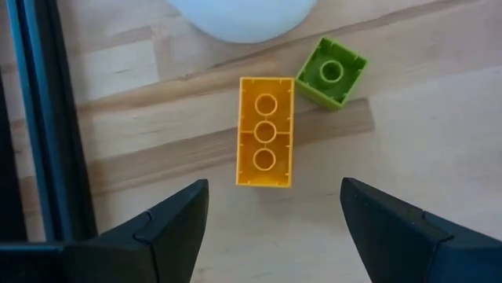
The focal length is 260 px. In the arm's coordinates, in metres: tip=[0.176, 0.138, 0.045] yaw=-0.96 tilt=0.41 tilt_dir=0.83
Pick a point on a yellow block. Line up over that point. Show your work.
Yellow block: at (266, 130)
Spot straight below the gripper: (277, 180)
Gap right in the image ≈ -0.007 m
Gap up in the image ≈ 0.029 m
Image right, in the arm's axes = (cos(yaw), sin(yaw)) = (cos(-0.96), sin(-0.96)) = (0.574, -0.819)
Image up, in the arm's axes = (-sin(yaw), cos(yaw)) = (0.819, 0.574)
Move = gap right × image right + gap up × image up = -0.007 × (0.574, -0.819) + 0.029 × (0.819, 0.574) = (0.020, 0.022) m
Goal = tip + move = (0.176, 0.138) + (0.020, 0.022) = (0.196, 0.160) m
Distance to move = √(0.020² + 0.022²) = 0.030 m
Lined up before the move (within 0.02 m)? 0.030 ≥ 0.02, so no
